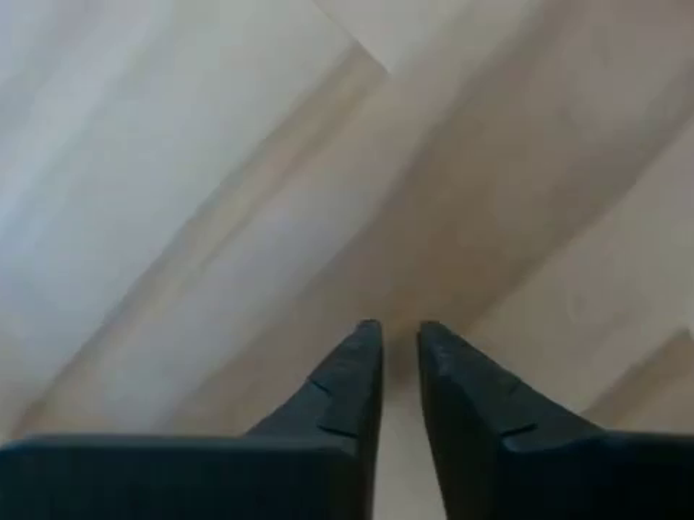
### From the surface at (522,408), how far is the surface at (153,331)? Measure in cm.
9.5 centimetres

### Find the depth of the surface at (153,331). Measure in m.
0.123 metres

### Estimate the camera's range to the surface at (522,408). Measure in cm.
6.5 centimetres

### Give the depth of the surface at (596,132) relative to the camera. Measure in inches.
4.0 inches

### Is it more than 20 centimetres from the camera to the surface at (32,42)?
No

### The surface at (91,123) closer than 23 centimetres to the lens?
Yes

